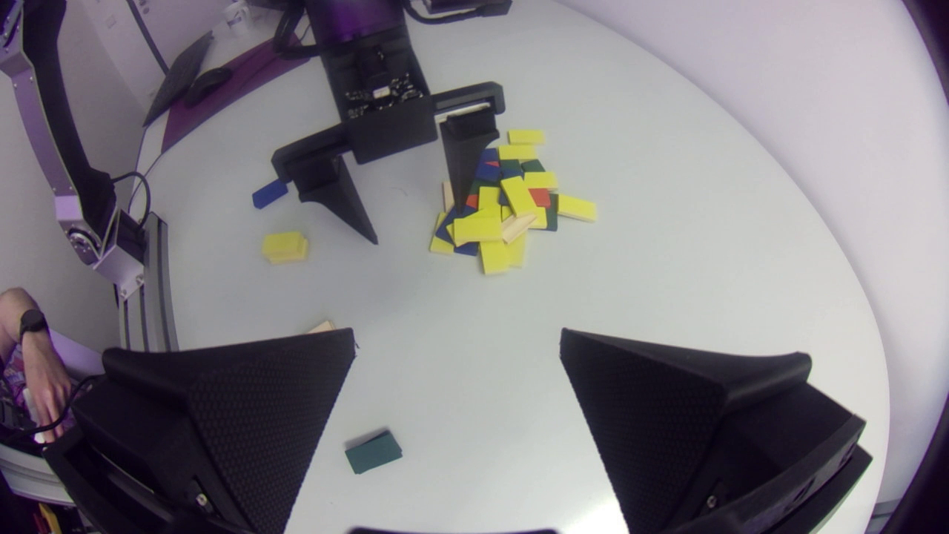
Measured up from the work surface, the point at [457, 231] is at 2.0 centimeters.
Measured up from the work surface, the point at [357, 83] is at 18.2 centimeters.
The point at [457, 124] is 12.7 centimeters above the work surface.
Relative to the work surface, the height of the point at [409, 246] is 0.0 centimeters.
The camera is 27.7 centimeters above the work surface.
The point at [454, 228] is 1.7 centimeters above the work surface.
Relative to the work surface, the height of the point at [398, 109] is 18.3 centimeters.
